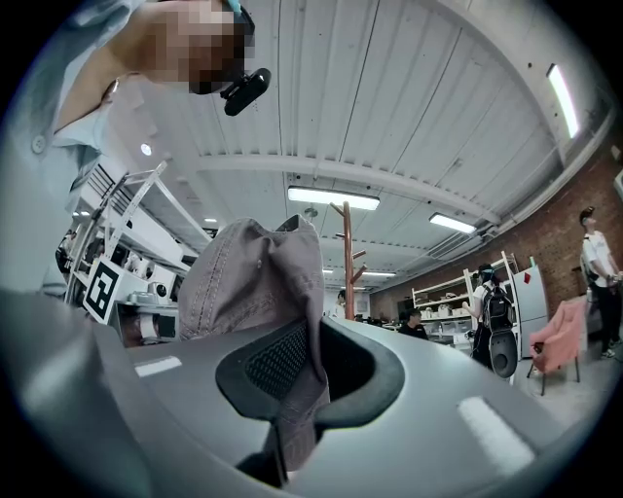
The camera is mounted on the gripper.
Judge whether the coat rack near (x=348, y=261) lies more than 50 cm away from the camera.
yes
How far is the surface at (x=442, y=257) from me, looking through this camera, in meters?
3.523 m.
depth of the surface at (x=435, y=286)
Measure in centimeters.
Roughly 363.9 cm.
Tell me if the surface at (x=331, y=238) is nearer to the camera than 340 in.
yes
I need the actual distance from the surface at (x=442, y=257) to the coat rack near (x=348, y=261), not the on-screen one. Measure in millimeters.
I'd say 4708 mm.
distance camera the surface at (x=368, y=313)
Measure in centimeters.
Close to 580.9 cm.
